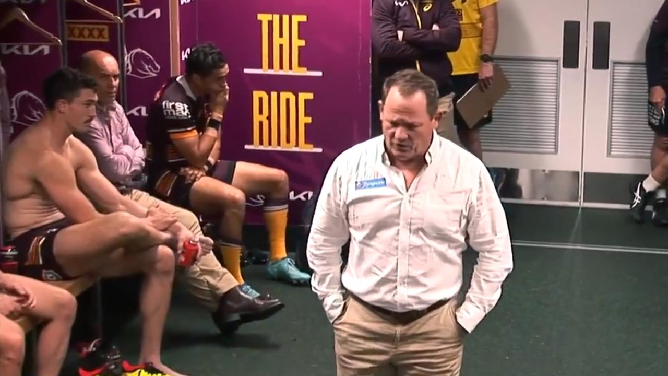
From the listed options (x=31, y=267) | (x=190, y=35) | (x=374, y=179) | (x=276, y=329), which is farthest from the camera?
(x=190, y=35)

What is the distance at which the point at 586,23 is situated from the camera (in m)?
6.39

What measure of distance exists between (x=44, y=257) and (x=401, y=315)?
5.12 ft

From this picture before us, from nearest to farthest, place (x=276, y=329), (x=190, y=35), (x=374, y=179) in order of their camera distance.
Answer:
(x=374, y=179) → (x=276, y=329) → (x=190, y=35)

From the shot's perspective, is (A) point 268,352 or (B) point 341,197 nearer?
(B) point 341,197

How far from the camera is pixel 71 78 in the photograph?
388cm

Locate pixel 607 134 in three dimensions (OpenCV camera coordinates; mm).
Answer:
(1627, -315, 6527)

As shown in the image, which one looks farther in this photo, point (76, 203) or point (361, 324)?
point (76, 203)

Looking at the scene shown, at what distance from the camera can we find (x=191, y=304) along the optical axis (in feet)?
16.3

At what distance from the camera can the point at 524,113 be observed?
663cm

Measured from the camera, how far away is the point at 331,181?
2840mm

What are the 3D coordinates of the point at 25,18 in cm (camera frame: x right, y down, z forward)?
(-119, -65, 423)

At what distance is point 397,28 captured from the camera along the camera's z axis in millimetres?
5535

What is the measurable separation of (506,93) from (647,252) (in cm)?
142

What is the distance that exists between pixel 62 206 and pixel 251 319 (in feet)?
3.33

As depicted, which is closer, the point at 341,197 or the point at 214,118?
the point at 341,197

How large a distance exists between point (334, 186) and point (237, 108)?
295 centimetres

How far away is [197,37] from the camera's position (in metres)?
5.69

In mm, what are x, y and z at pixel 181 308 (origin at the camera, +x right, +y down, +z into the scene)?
(-680, 538, 4891)

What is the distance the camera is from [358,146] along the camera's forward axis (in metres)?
2.89

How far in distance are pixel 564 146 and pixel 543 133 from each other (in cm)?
15

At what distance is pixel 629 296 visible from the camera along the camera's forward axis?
16.3ft

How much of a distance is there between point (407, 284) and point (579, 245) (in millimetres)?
3212
